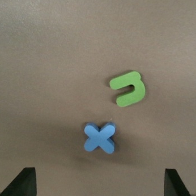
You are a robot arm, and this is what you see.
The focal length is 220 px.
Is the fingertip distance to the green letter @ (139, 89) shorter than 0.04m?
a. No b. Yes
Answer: a
